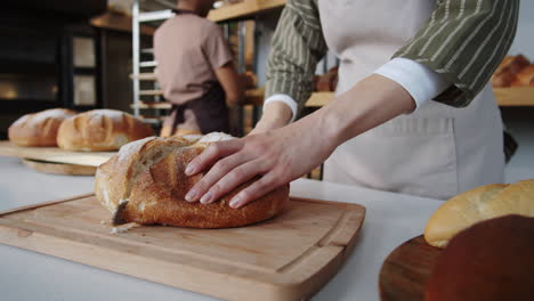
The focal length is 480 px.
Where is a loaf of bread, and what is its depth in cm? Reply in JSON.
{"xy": [168, 186], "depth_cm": 59.9}
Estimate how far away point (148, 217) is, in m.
0.580
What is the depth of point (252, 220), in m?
0.584
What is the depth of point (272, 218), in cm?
61.7
